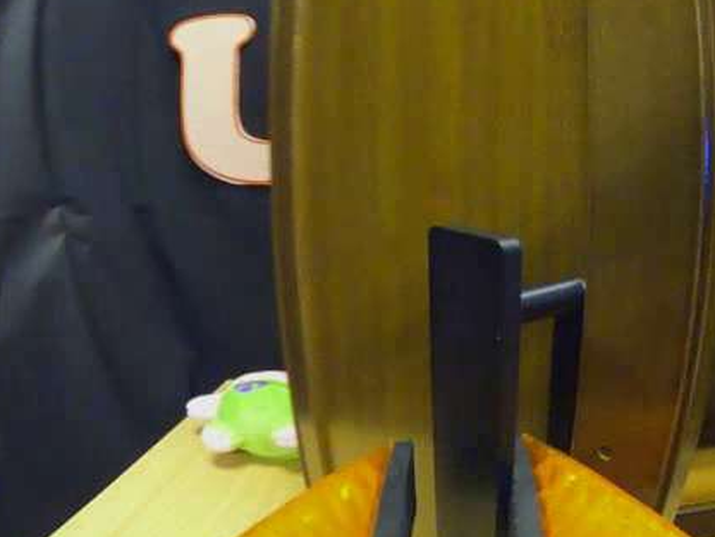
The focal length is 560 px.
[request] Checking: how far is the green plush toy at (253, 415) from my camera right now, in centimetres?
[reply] I'd estimate 61.8 cm.
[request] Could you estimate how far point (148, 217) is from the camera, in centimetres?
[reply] Depth: 95.1 cm.
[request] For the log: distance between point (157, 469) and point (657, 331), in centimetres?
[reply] Close to 64.9 cm.
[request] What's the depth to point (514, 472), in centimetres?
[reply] About 12.2 cm from the camera.
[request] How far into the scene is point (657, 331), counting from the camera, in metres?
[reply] Its depth is about 0.123 m.
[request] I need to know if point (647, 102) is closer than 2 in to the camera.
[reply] no
